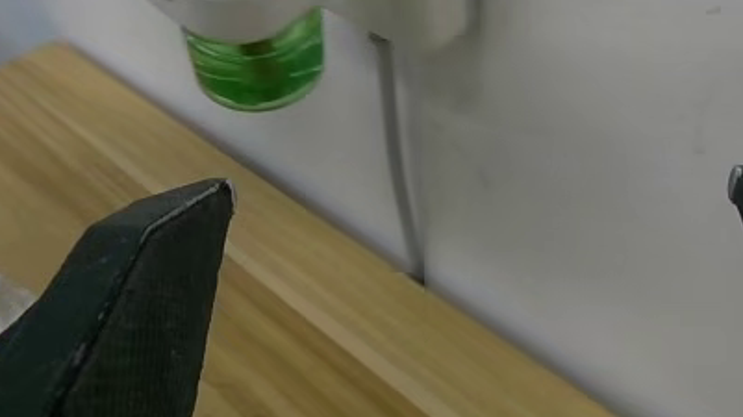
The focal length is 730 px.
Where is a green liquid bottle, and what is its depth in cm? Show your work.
Position in the image: (262, 76)
Edges: (196, 76), (322, 55)
Size in the image = sqrt((322 - 196)^2 + (76 - 55)^2) = 128 px
True size: about 4.0 cm
Depth = focal length * true size / size in the image = 730 * 4.0 / 128 = 22.8 cm
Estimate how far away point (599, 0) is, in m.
0.232
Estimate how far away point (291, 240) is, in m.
0.441
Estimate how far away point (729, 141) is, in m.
0.229
